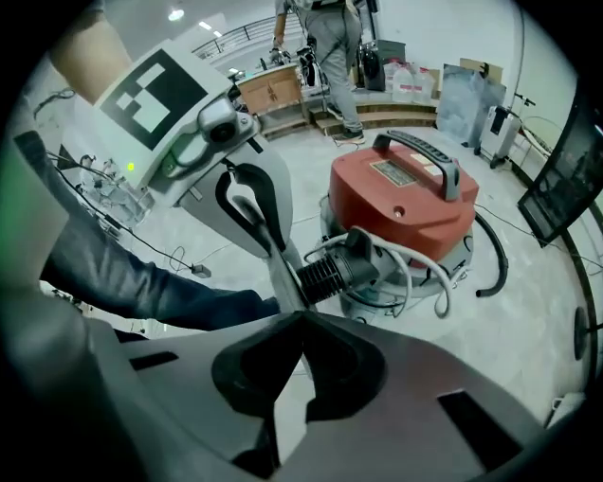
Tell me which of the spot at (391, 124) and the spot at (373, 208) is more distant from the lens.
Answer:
The spot at (391, 124).
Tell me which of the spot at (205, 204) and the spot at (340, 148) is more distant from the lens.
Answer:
The spot at (340, 148).
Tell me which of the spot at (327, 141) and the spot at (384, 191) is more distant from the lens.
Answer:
The spot at (327, 141).
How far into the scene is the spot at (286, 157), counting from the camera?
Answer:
1.170 metres.
